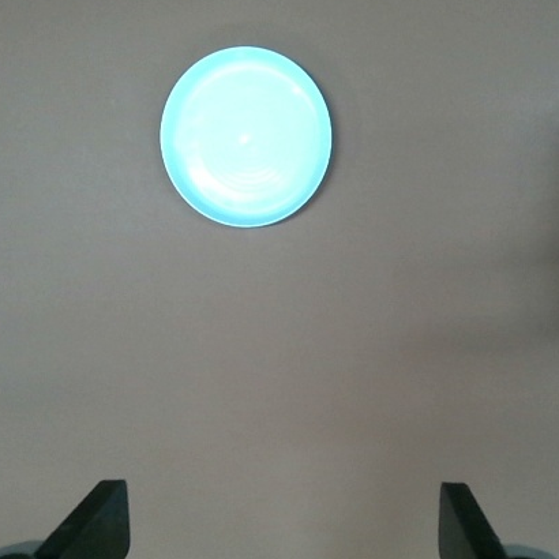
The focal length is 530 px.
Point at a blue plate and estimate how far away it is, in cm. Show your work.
Location: (247, 137)
Endpoints: (246, 47), (246, 227)
Size in pixels = 227 - 47 = 180 px
True size ≈ 18.6 cm
Depth = focal length * true size / size in pixels = 530 * 18.6 / 180 = 54.8 cm
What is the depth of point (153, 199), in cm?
60.1
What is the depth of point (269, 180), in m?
0.582
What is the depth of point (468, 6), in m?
0.539
